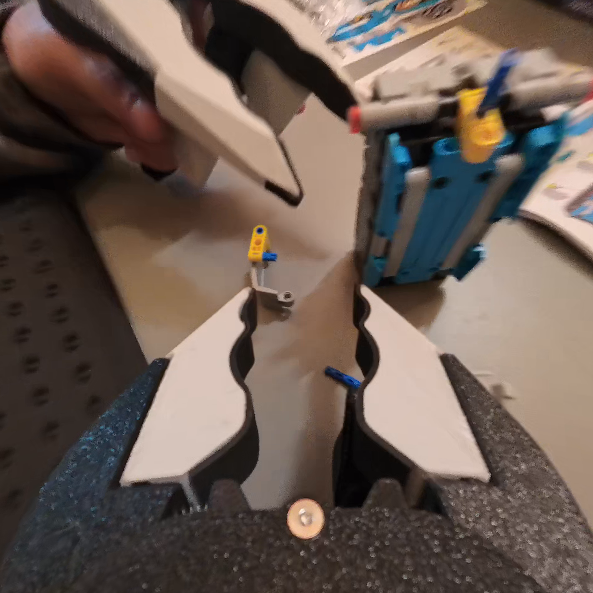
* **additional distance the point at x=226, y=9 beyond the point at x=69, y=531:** 4.0 inches.
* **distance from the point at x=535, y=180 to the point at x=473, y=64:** 1.7 inches.
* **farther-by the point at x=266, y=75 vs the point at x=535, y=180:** 2.6 inches.
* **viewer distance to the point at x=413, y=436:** 2.6 inches.
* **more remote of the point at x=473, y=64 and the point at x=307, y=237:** The point at x=307, y=237.
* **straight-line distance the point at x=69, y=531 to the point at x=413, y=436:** 2.7 inches.
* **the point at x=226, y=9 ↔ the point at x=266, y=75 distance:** 1.2 inches.
